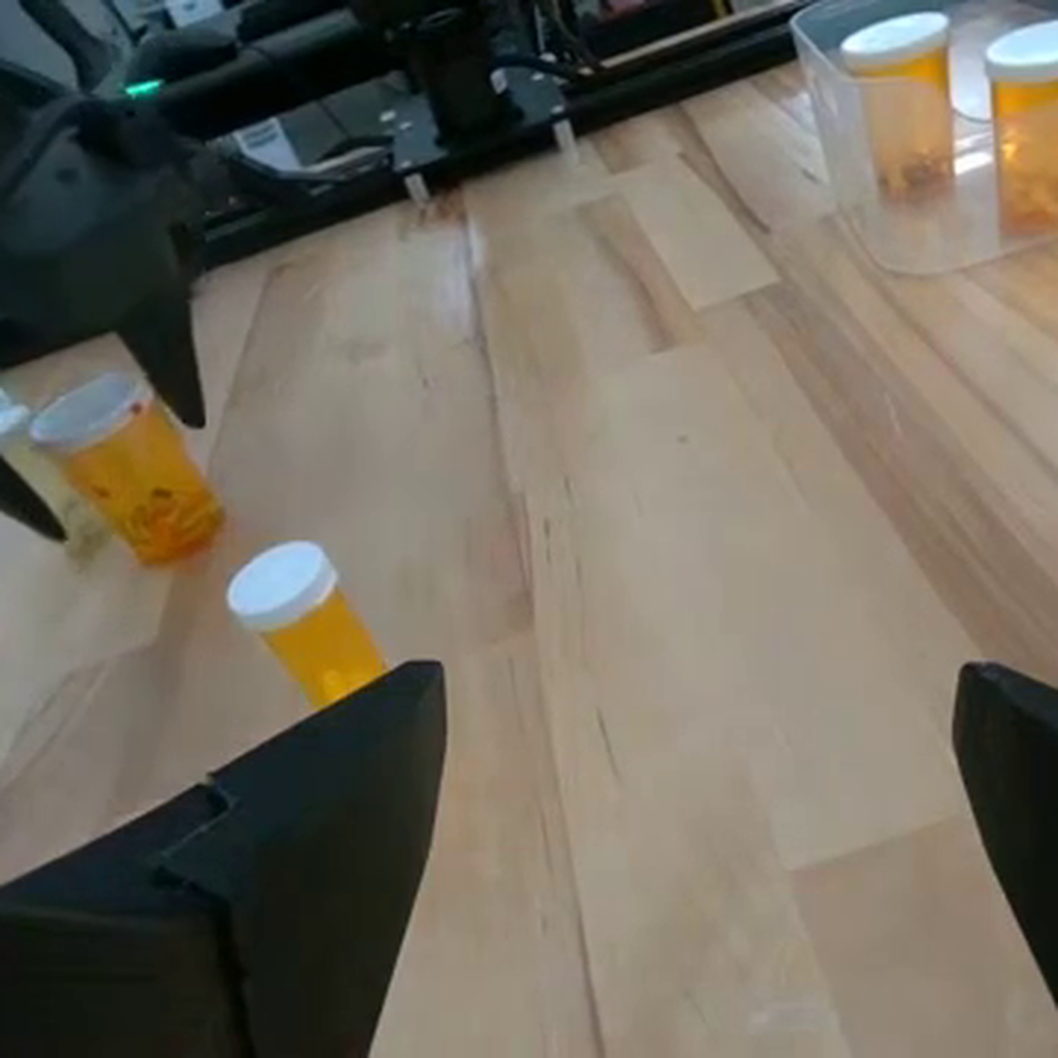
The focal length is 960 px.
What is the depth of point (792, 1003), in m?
0.187
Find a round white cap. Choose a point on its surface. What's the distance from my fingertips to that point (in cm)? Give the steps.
Where the fingertips would meet: pixel (719, 697), depth ≈ 10.9 cm
Round white cap: pixel (286, 583), depth ≈ 23.8 cm
Forward = object depth - fingertip depth = 23.8 - 10.9 = 12.9 cm
Right of the fingertips ≈ -9.5 cm
Down from the fingertips ≈ -0.6 cm
Straight-line distance = √(forward² + right² + down²) = √(12.9² + (-9.5)² + (-0.6)²) = 16.0 cm
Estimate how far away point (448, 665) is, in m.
0.290
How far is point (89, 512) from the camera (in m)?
0.410
